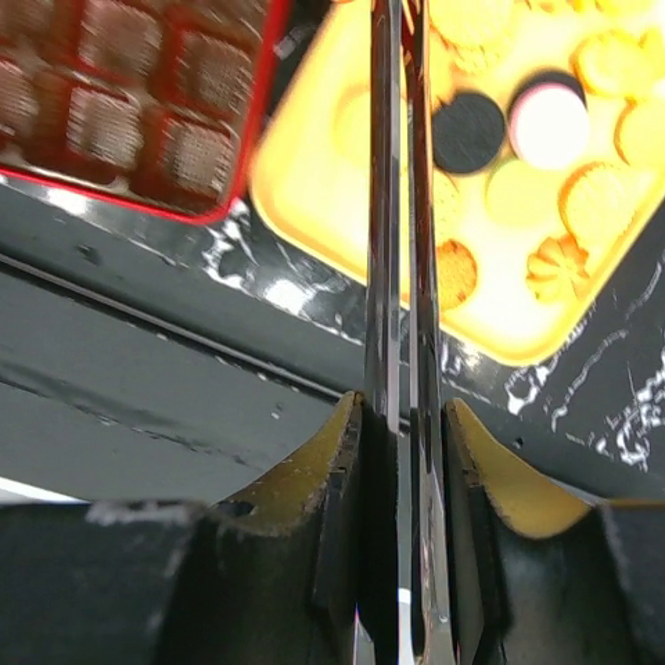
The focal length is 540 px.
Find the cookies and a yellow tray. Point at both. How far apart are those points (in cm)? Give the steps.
Cookies: pixel (574, 125), depth ≈ 30.6 cm
Yellow tray: pixel (518, 351), depth ≈ 36.4 cm
Gap across the image ≈ 13.1 cm
Depth gap = 36.4 - 30.6 = 5.8 cm
Distance = sqrt(gap across the image^2 + depth gap^2) = sqrt(13.1^2 + 5.8^2) = 14.3 cm
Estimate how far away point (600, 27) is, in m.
0.307
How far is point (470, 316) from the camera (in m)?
0.350
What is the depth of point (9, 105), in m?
0.256
